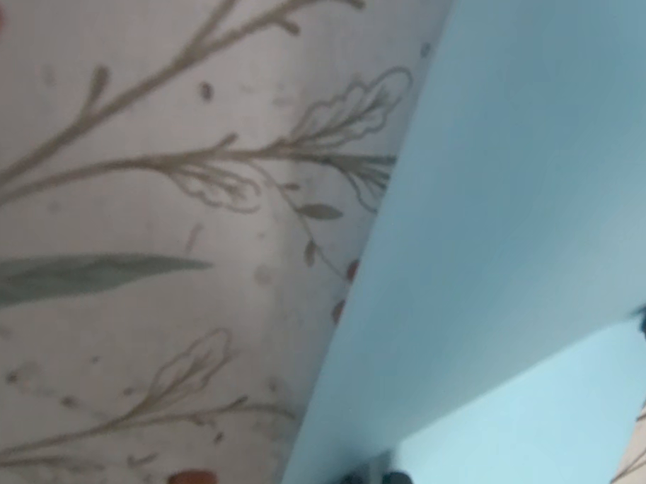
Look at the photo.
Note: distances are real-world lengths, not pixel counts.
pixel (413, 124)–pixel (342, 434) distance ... 2.1in
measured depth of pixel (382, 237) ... 2.9in
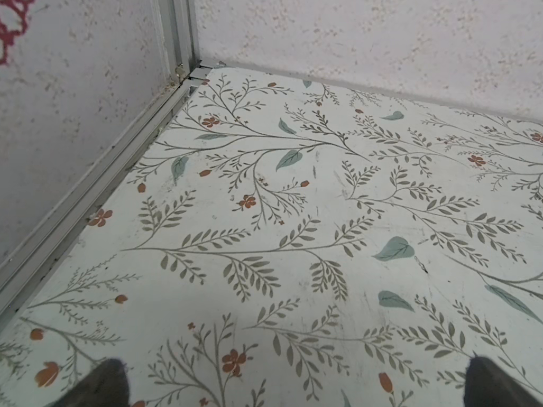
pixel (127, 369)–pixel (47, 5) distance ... 10.3in
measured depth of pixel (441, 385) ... 7.8in
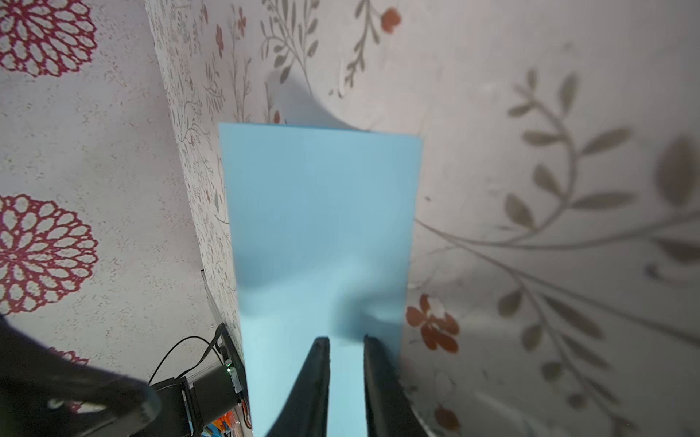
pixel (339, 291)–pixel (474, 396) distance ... 2.0in
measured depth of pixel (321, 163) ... 3.3in
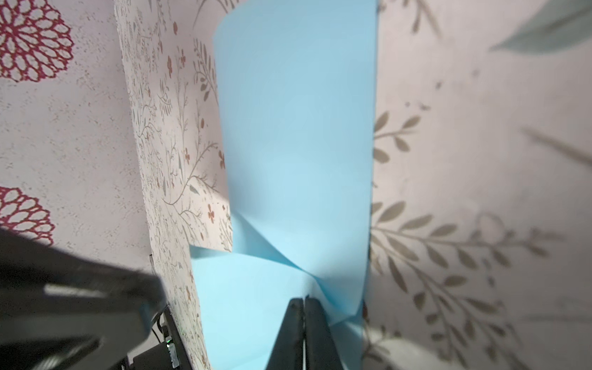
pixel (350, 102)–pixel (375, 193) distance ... 1.0in
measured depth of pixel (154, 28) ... 9.6in
